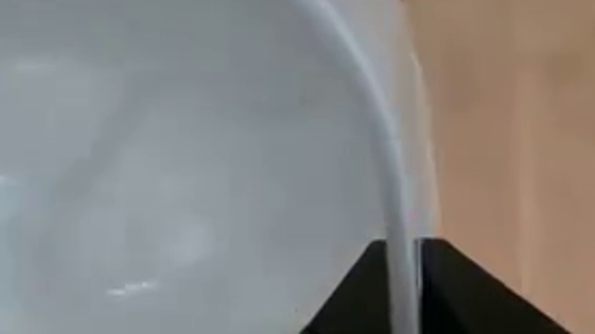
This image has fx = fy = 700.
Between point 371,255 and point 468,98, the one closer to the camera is point 371,255.
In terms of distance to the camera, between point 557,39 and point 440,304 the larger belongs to point 557,39.
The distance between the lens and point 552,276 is 11.1 inches.
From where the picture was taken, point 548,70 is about 11.9 inches away.
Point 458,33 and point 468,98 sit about 1.2 inches from each other.
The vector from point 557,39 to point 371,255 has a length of 9.7 inches.
